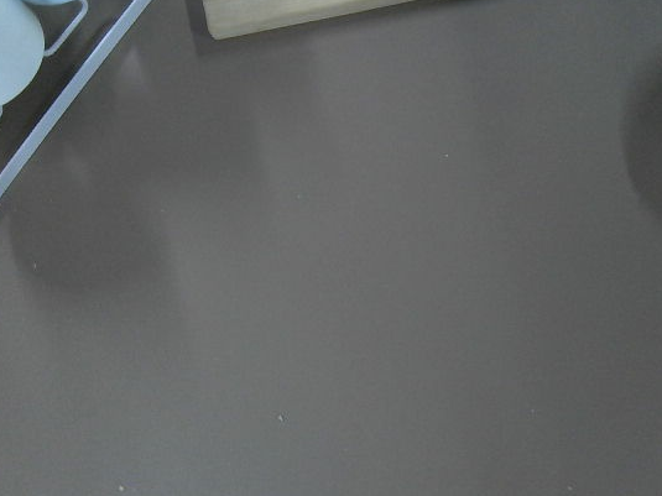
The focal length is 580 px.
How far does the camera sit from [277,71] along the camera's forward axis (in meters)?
0.374

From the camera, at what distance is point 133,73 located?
0.376m

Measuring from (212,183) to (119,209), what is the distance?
0.204ft

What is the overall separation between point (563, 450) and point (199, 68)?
1.110ft

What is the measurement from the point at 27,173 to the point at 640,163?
1.303 feet

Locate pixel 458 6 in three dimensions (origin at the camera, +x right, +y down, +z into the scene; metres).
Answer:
(0.084, -0.159, 0.374)

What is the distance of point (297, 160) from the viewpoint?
372 millimetres

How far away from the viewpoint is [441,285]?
0.368 meters

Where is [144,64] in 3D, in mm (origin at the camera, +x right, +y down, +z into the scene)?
(-122, -120, 376)

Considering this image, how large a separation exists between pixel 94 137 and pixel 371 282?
203 millimetres

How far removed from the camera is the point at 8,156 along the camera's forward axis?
14.71 inches

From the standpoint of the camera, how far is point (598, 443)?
14.33 inches

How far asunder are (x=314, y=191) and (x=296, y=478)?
0.182m

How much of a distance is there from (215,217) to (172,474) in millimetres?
165

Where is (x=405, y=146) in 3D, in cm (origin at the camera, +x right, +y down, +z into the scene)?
(4.8, -6.6, 37.1)

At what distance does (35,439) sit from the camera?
0.370m

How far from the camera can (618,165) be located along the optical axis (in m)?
0.369

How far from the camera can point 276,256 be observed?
1.216ft
